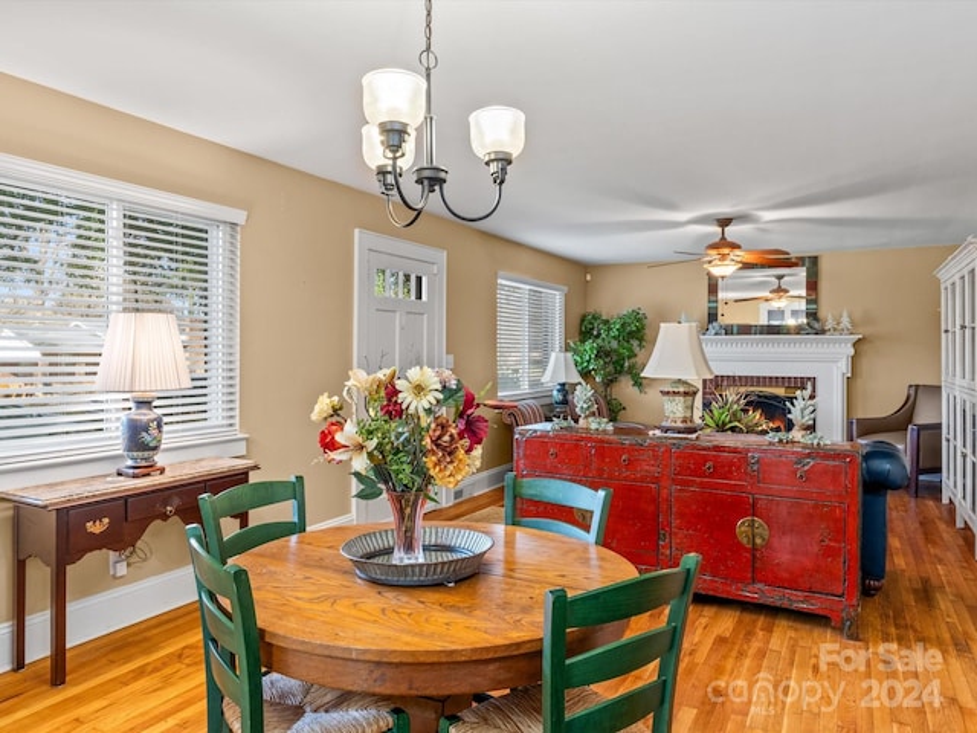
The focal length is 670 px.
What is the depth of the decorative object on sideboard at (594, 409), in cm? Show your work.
Endpoints: (583, 382), (596, 429)
Real size: about 28.1 cm
Size in the image = sqrt((596 - 583)^2 + (429 - 382)^2) = 49 px
Depth = focal length * real size / size in the image = 670 * 28.1 / 49 = 384.2 cm
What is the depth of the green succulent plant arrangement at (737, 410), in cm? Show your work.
Endpoints: (702, 417), (771, 422)
Real size: about 39.9 cm
Size in the image = sqrt((771 - 702)^2 + (422 - 417)^2) = 69 px
Depth = focal length * real size / size in the image = 670 * 39.9 / 69 = 387.4 cm
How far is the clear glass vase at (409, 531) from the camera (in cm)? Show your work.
Endpoints: (406, 491), (406, 563)
Real size: about 18.4 cm
Size in the image = 563 - 491 = 72 px
Depth = focal length * real size / size in the image = 670 * 18.4 / 72 = 171.2 cm
